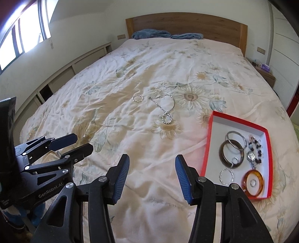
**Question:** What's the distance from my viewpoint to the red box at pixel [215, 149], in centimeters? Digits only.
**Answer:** 25.0

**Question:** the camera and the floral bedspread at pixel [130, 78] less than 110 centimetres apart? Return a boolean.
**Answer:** True

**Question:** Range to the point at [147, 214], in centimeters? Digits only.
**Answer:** 17.9

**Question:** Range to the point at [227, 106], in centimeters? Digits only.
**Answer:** 32.5

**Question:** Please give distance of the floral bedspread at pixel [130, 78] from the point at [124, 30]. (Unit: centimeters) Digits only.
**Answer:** 179.7

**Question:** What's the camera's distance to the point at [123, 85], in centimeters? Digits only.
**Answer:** 45.1

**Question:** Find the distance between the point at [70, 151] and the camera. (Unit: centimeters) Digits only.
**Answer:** 12.3

